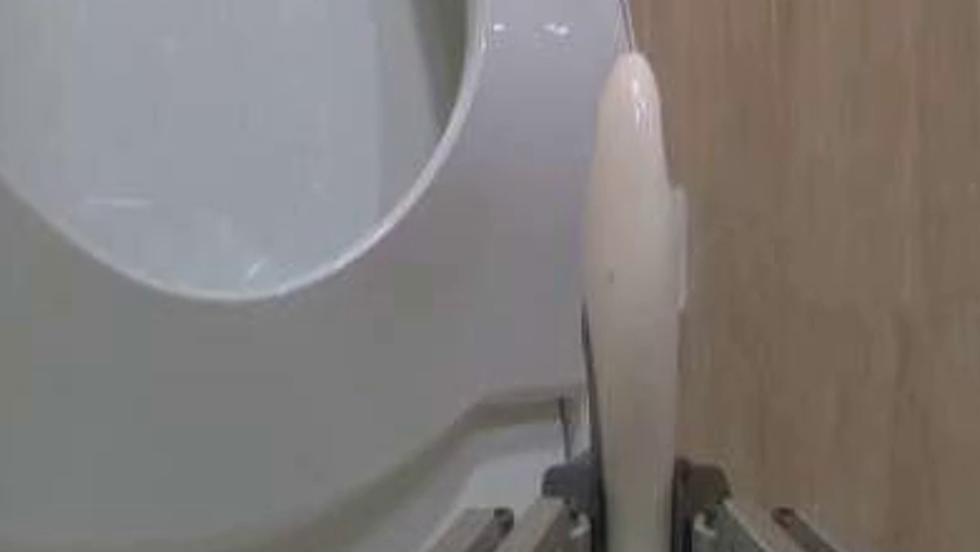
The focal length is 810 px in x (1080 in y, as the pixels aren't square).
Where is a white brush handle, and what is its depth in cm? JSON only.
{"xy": [630, 224], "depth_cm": 16.9}
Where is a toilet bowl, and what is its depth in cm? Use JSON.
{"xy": [211, 11], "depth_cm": 34.3}
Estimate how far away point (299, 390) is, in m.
0.272
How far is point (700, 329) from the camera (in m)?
0.748
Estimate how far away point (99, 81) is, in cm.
31.1
